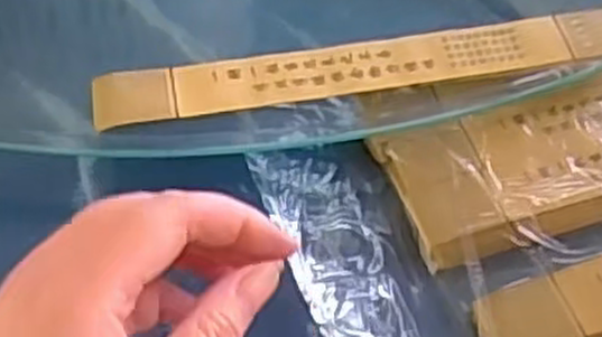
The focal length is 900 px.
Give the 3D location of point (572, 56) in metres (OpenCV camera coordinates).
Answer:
(0.129, -0.053, 0.420)

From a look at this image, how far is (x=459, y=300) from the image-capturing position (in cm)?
37.3

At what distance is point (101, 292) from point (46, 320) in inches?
0.65

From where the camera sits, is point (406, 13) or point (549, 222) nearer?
point (549, 222)

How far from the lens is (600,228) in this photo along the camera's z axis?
1.268 feet

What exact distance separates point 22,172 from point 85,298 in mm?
184

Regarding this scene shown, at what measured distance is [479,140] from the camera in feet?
1.349

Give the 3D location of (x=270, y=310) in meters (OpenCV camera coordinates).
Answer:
(-0.015, 0.069, 0.437)

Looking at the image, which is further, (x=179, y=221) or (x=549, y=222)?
(x=549, y=222)

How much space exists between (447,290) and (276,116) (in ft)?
0.395

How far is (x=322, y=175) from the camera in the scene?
1.371 feet

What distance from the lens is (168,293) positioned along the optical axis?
327mm

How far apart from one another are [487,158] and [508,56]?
5.3 centimetres

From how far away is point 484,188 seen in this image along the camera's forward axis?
39.3 centimetres

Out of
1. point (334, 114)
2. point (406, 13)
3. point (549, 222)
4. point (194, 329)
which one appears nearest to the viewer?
point (194, 329)

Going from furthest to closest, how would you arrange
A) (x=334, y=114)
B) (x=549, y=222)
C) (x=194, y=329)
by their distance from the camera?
(x=334, y=114) → (x=549, y=222) → (x=194, y=329)

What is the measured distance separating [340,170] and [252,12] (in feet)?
0.375

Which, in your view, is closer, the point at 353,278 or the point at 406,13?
the point at 353,278

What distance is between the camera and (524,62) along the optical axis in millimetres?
420

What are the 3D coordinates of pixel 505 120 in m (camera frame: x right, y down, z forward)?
(0.096, -0.023, 0.419)

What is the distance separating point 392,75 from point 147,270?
0.182 metres

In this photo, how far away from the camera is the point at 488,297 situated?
36.9 centimetres

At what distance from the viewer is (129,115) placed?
0.400 m
